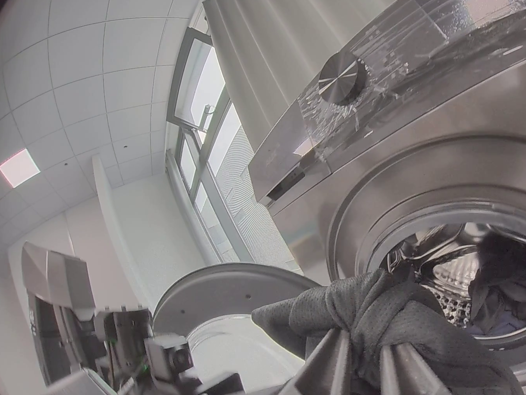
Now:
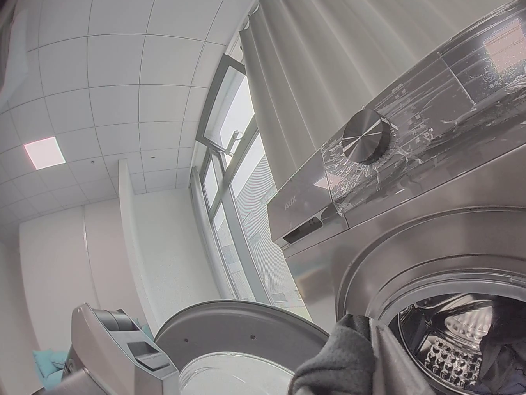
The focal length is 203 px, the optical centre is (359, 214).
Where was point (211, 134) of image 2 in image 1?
[182, 113]
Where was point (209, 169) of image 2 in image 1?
[184, 149]
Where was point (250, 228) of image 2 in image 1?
[233, 203]
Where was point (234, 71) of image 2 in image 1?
[199, 44]
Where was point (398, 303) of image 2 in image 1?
[386, 242]
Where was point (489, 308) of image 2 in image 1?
[474, 255]
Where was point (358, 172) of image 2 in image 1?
[336, 115]
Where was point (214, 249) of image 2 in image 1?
[200, 231]
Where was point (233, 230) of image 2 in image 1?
[217, 209]
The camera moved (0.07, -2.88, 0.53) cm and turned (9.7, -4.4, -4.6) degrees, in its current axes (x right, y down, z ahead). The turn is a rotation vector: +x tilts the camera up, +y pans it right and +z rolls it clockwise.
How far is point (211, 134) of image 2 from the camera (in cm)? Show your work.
Match in image 1: (182, 113)
Lens distortion: too large to triangulate
Estimated depth ≈ 230.6 cm
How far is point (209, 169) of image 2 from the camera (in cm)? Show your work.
Match in image 1: (184, 149)
Lens distortion: too large to triangulate
Estimated depth ≈ 282.3 cm
